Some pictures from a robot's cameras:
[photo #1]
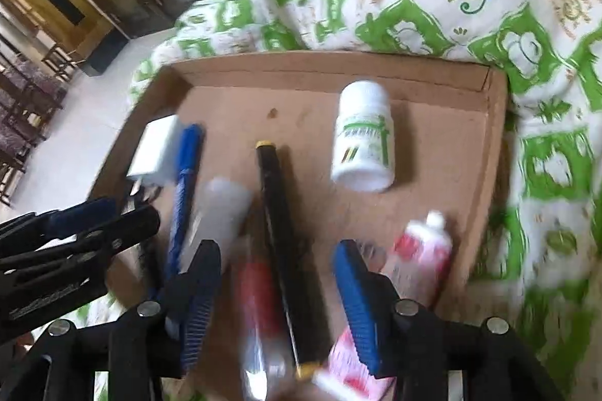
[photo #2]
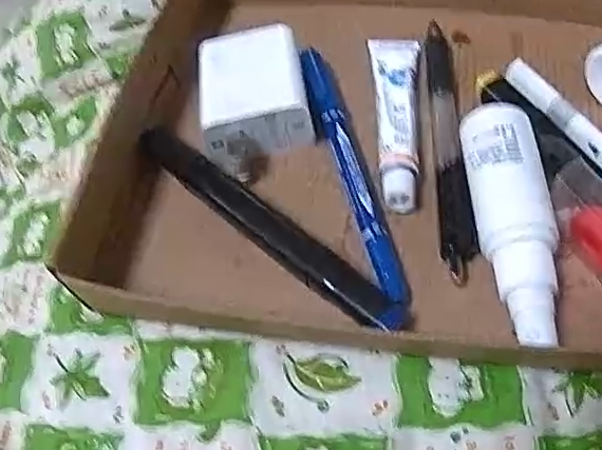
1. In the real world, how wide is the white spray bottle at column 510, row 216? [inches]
1.2
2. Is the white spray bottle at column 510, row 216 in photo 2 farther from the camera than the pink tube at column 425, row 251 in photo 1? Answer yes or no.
yes
